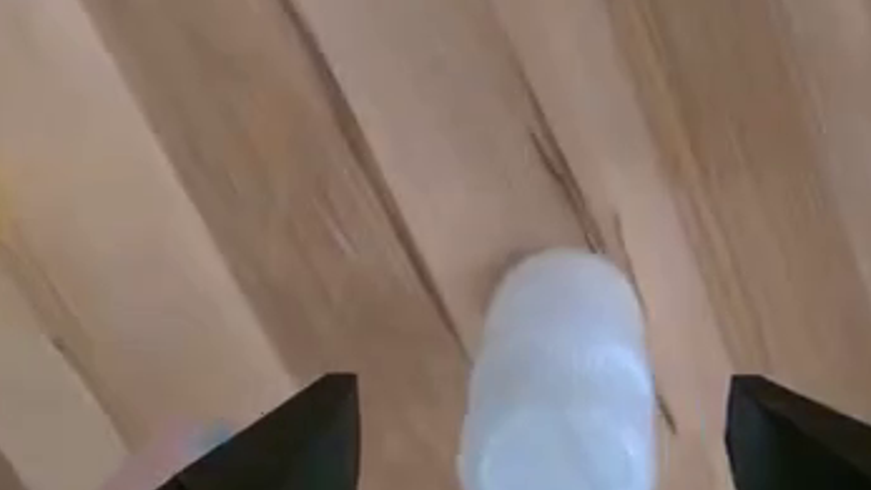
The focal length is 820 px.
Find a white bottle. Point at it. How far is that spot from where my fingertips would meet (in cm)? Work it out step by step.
Where the fingertips would meet: pixel (557, 405), depth ≈ 10.9 cm
White bottle: pixel (555, 451), depth ≈ 12.6 cm
Ahead = object depth - fingertip depth = 12.6 - 10.9 = 1.7 cm
Right of the fingertips ≈ 0.1 cm
Down from the fingertips ≈ 1.0 cm
Total distance = √(ahead² + right² + down²) = √(1.7² + 0.1² + 1.0²) = 2.0 cm
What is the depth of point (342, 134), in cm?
17.5
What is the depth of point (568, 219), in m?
0.175
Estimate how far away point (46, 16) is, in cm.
17.5
